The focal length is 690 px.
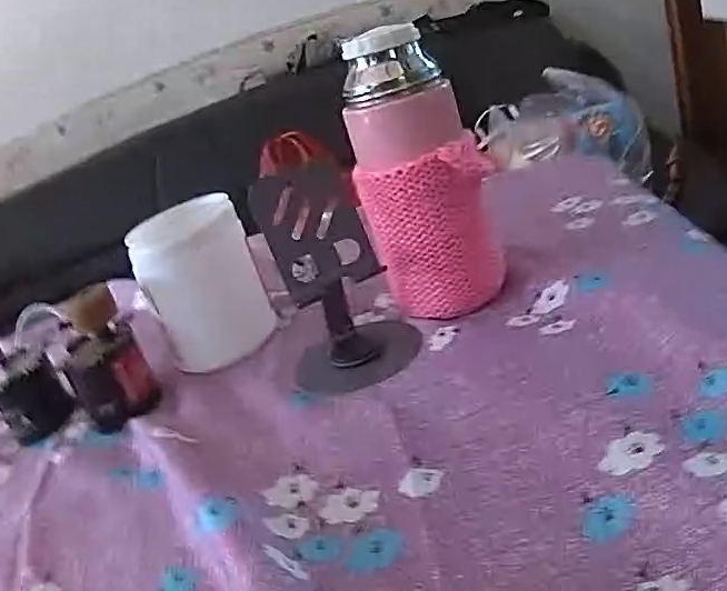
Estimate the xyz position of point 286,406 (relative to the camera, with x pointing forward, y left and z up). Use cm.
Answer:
(40.3, 4.7, -6.5)

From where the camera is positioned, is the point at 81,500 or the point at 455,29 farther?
the point at 455,29

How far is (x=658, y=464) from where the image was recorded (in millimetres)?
256

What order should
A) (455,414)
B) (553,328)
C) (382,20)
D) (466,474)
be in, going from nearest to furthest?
(466,474) < (455,414) < (553,328) < (382,20)

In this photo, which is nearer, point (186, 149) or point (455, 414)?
point (455, 414)

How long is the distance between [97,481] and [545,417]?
0.893ft

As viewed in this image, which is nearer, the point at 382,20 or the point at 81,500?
the point at 81,500

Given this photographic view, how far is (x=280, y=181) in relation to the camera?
0.407 meters

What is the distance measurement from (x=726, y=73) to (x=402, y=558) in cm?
136.5

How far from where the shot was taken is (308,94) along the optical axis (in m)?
1.500

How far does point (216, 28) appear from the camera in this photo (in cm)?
163.3

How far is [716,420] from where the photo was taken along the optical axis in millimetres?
265

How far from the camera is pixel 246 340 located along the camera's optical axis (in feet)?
1.576

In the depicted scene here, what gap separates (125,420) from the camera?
44.4 cm

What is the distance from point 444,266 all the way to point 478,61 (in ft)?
3.757

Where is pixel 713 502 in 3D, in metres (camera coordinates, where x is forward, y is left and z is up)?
(0.227, -0.132, -0.077)

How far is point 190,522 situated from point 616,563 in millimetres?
206

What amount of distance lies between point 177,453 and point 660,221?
360mm

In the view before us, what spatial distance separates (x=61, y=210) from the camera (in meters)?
1.555

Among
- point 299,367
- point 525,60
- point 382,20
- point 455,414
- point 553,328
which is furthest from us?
point 382,20

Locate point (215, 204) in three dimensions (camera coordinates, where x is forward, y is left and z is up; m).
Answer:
(0.489, 0.109, 0.067)

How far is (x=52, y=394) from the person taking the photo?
1.601 feet

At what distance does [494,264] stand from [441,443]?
0.152 meters
